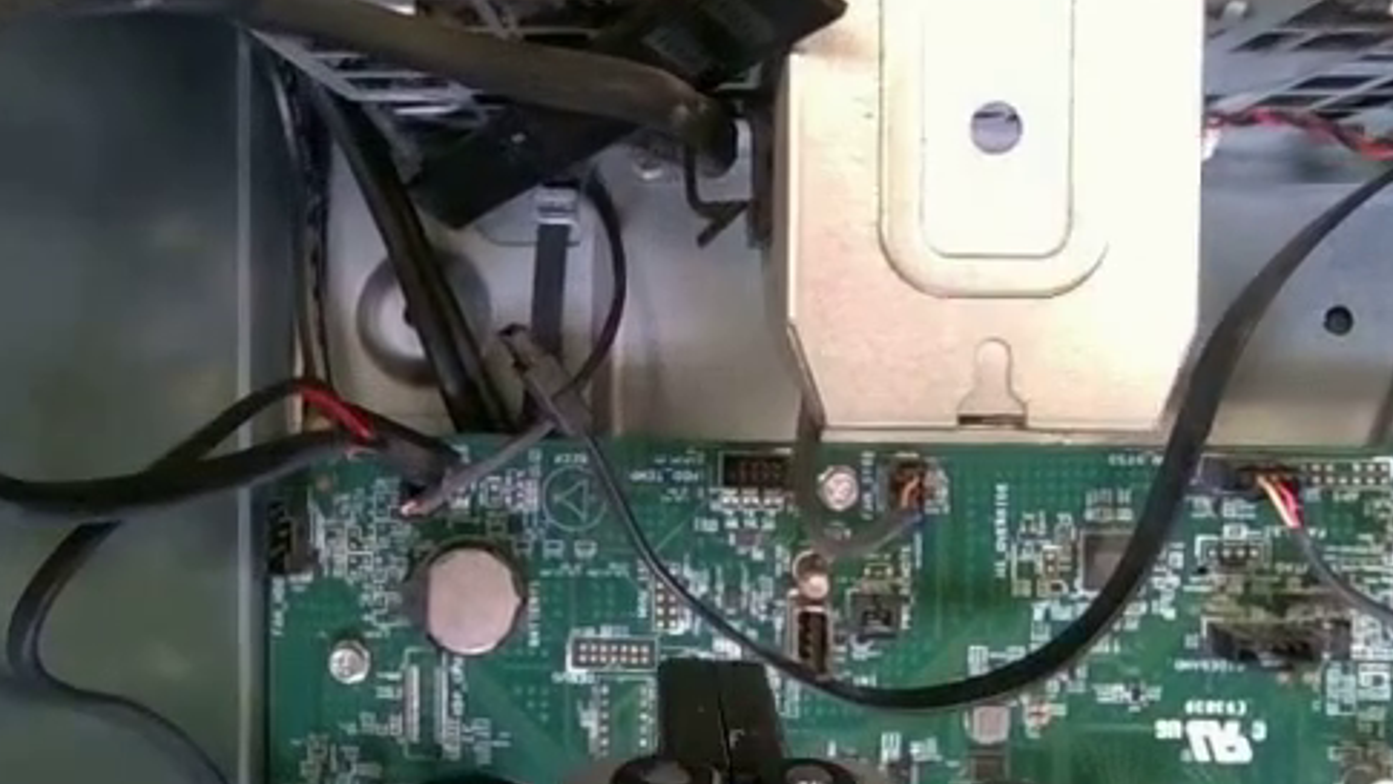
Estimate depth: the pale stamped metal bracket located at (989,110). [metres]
0.133 m
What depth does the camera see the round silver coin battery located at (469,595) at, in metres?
0.216 m
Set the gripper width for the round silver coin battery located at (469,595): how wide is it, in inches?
0.9 in
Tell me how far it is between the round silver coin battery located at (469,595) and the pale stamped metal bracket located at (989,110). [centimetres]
13.2 cm
